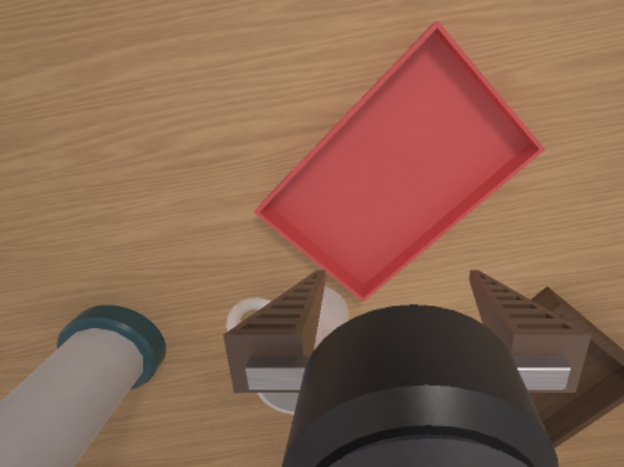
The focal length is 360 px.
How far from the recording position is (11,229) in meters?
0.362

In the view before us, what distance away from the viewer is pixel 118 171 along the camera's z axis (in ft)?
1.049

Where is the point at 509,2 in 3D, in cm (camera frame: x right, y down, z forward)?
(13.5, -16.0, 20.9)

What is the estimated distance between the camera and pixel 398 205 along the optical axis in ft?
0.944

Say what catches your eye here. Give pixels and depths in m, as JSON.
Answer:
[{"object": "tray", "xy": [401, 167], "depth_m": 0.273}]

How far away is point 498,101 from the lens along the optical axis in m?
0.222

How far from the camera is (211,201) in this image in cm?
31.8

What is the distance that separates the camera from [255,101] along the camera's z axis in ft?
0.896

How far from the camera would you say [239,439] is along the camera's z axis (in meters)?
0.452

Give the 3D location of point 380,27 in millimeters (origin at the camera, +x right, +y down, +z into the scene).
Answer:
(49, -146, 233)

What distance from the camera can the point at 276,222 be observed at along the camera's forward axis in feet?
0.981
